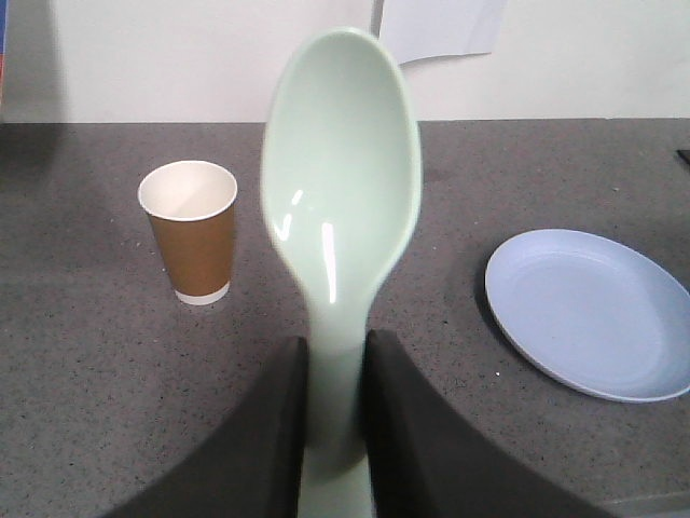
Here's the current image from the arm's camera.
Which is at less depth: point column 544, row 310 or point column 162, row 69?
Point column 544, row 310 and point column 162, row 69 differ in depth, and the closer of them is point column 544, row 310.
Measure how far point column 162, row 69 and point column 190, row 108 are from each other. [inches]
A string stretched from point column 162, row 69 to point column 190, row 108 would measure 2.6 inches.
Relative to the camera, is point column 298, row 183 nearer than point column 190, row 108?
yes
